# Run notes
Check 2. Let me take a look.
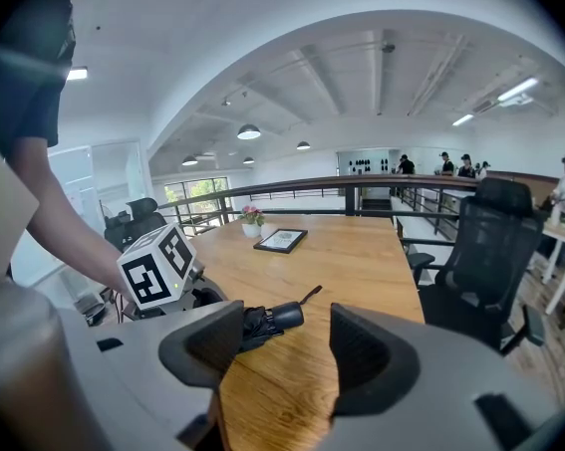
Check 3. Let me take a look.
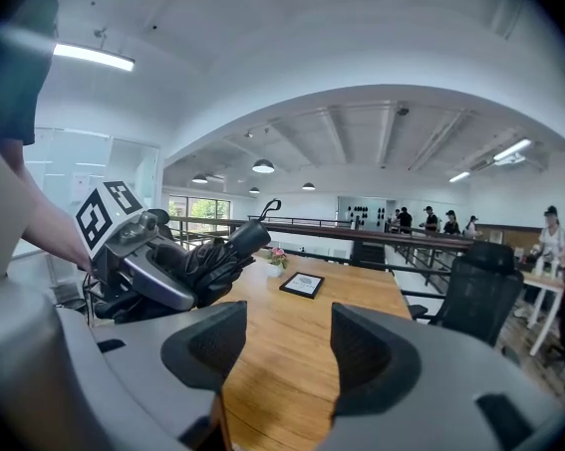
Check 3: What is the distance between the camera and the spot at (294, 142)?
about 429.6 centimeters

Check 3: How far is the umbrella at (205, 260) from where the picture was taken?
about 16.5 centimeters

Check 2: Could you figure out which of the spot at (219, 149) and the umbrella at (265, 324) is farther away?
the spot at (219, 149)

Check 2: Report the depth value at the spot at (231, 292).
about 33.9 centimeters

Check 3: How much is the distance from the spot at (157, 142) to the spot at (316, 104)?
about 295.2 centimeters

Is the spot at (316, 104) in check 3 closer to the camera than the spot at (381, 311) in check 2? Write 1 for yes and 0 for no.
0

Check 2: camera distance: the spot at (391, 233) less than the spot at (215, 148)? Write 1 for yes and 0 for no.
1

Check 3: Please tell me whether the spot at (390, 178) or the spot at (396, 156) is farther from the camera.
the spot at (390, 178)

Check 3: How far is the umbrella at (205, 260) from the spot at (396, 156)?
about 604.5 centimeters

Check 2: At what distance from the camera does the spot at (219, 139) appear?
about 506.5 centimeters

